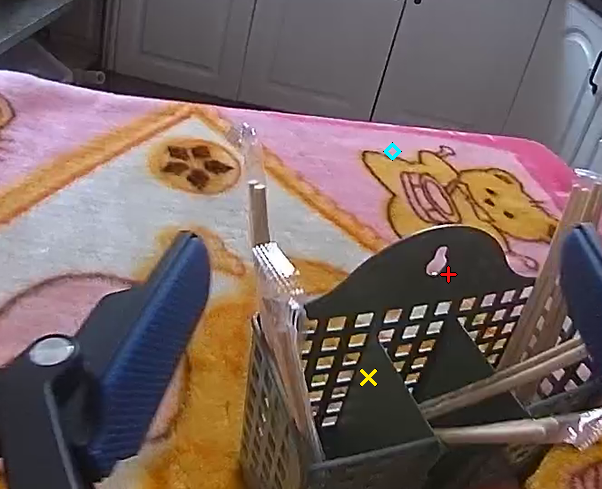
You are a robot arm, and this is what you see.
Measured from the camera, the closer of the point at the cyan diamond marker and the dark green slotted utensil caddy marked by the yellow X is the dark green slotted utensil caddy marked by the yellow X.
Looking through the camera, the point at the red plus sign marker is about 26.7 cm away.
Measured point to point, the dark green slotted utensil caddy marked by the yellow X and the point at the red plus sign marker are 6.5 cm apart.
